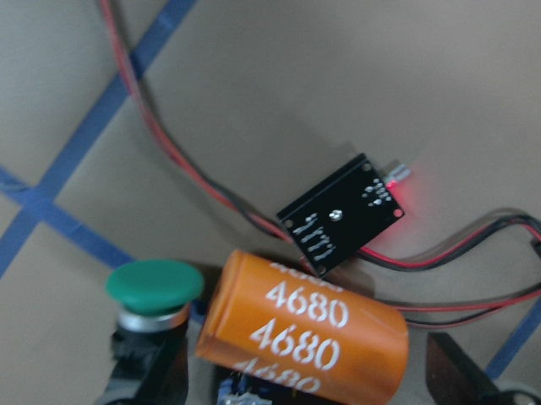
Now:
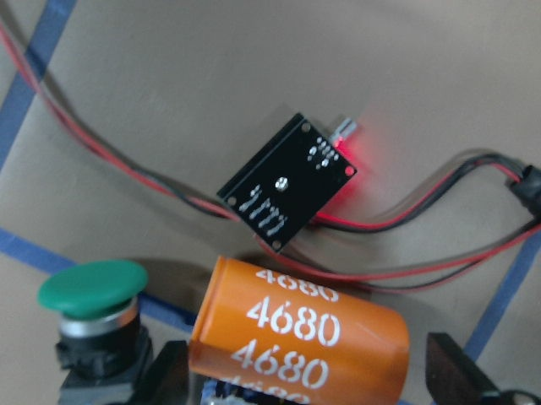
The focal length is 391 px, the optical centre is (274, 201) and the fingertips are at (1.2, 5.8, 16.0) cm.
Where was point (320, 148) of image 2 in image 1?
[376, 188]
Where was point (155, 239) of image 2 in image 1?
[208, 246]
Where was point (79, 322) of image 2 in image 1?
[138, 317]
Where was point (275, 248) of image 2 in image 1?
[320, 273]
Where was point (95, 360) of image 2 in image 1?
[147, 355]
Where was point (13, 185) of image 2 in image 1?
[89, 176]
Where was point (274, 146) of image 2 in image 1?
[335, 179]
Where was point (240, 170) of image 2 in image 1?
[301, 196]
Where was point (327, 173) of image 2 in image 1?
[378, 211]
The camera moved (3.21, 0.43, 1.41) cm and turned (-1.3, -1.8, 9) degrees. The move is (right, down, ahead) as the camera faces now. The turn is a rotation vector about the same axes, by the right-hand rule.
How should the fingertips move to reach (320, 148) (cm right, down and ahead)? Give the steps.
In image 1: (376, 188)
Lens distortion: small
Without the rotation = (376, 188) rotated by (1.3, 1.8, -9) degrees = (385, 162)
Disparity in x = 385 - 320 = 65 px
Pixels from centre = 385 - 274 = 111 px
Depth = (focal length * move right - pixels from centre * move ahead) / disparity = (391 * 3.21 - 111 * 1.41) / 65 = (1255.11 - 156.51) / 65 = 1098.6 / 65 = 16.9 cm
Right of the camera = (x - centre x) * depth / focal length = (320 - 274) * 16.9 / 391 = 2.0 cm
Down from the camera = (y - centre y) * depth / focal length = (148 - 201) * 16.9 / 391 = -2.3 cm
From the fingertips = (right, down, depth) - fingertips = (2.0, -2.3, 16.9) - (1.2, 5.8, 16.0) = (0.8, -8.1, 0.9) cm
Would closing now pinch that exact spot? no
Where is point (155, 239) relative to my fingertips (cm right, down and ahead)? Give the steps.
In image 1: (208, 246)
Lens distortion: small
Without the rotation = (208, 246) rotated by (1.3, 1.8, -9) degrees = (228, 246)
Disparity in x = 228 - 155 = 73 px
Pixels from centre = 228 - 274 = -46 px
Depth = (focal length * move right - pixels from centre * move ahead) / disparity = (391 * 3.21 - (-46) * 1.41) / 73 = (1255.11 - (-64.86)) / 73 = 1319.97 / 73 = 18.1 cm
Right of the camera = (x - centre x) * depth / focal length = (155 - 274) * 18.1 / 391 = -5.5 cm
Down from the camera = (y - centre y) * depth / focal length = (239 - 201) * 18.1 / 391 = 1.8 cm
From the fingertips = (right, down, depth) - fingertips = (-5.5, 1.8, 18.1) - (1.2, 5.8, 16.0) = (-6.7, -4.0, 2.1) cm
Would closing now pinch that exact spot? no
